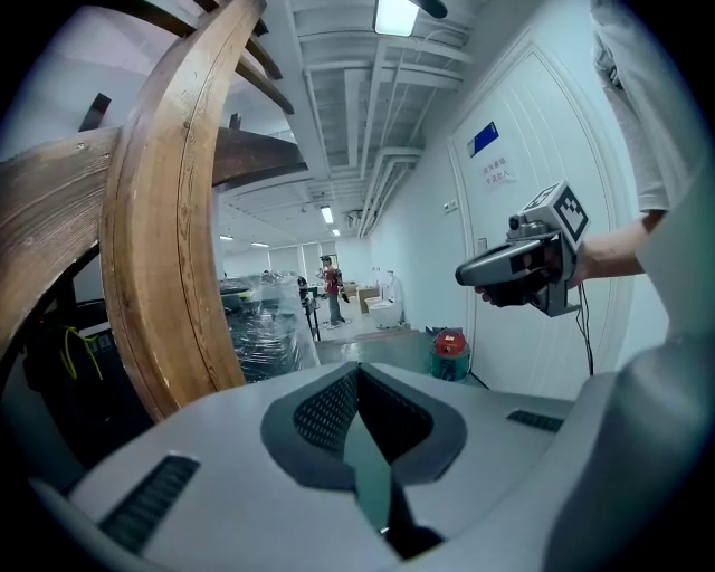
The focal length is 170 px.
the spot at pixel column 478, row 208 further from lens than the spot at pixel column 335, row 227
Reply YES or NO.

NO

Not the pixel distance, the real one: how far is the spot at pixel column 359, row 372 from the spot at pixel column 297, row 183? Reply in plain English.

The distance is about 277.8 centimeters.

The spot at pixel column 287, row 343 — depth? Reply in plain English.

Close to 77.4 centimeters.

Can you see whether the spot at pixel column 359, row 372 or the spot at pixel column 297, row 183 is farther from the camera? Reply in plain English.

The spot at pixel column 297, row 183 is further.

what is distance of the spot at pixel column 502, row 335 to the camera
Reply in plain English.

I'd say 90.8 centimeters.

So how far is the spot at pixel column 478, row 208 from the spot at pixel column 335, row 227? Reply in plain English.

They're about 366.3 centimeters apart.

